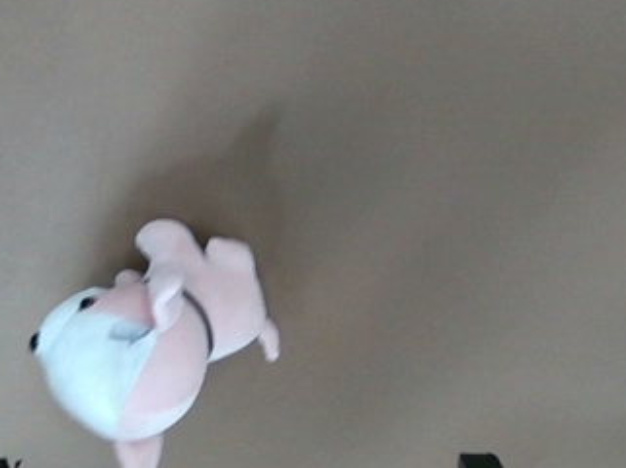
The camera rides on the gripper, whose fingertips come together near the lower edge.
Figure out the distance from the fingertips to the pink toy seen at (127,350). Roughly is fine. Tell me briefly. -> The gap is 317 mm.
